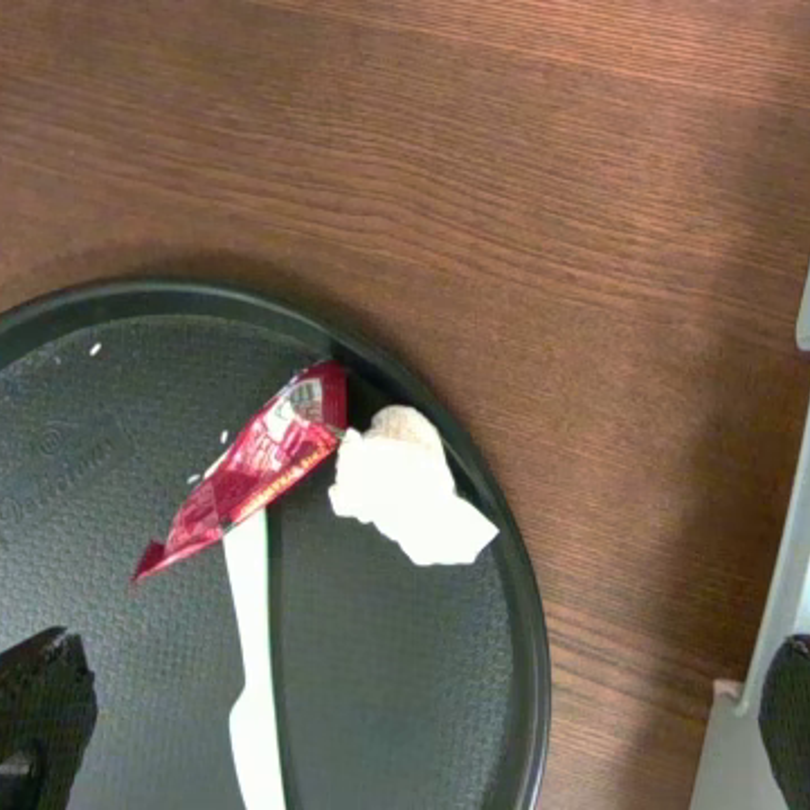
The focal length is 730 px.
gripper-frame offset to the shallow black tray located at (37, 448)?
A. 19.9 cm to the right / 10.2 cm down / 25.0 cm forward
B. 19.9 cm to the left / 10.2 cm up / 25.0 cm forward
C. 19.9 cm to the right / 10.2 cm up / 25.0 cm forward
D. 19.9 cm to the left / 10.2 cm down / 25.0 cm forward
D. 19.9 cm to the left / 10.2 cm down / 25.0 cm forward
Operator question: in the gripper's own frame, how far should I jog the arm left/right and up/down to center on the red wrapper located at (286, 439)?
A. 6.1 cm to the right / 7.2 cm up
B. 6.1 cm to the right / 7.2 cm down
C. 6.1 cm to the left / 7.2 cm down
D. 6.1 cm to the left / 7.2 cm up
C. 6.1 cm to the left / 7.2 cm down
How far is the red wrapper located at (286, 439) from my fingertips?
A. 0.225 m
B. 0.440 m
A. 0.225 m
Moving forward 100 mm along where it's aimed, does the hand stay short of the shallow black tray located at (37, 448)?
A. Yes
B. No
A. Yes
